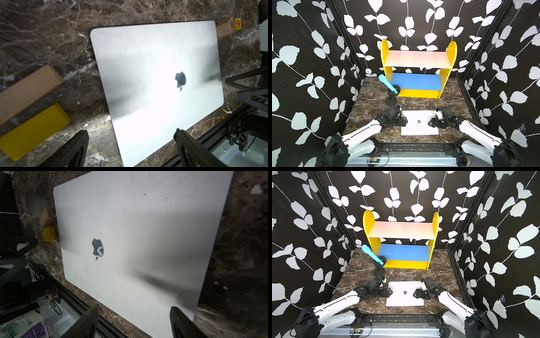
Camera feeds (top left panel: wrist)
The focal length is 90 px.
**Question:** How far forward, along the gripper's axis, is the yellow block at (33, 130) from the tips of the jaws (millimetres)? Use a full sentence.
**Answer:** In the pointing direction, the distance still to close between the jaws and the yellow block at (33, 130) is 9 millimetres.

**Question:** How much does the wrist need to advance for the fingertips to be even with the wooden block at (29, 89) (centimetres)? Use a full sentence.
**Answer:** Only counting the approach direction, the wooden block at (29, 89) is forward of the fingertip plane by 2.8 centimetres.

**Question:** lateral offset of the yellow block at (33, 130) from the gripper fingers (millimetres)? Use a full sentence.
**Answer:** The horizontal offset in the image from the tool tip to the yellow block at (33, 130) is 112 millimetres left.

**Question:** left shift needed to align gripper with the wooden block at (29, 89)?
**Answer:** Yes

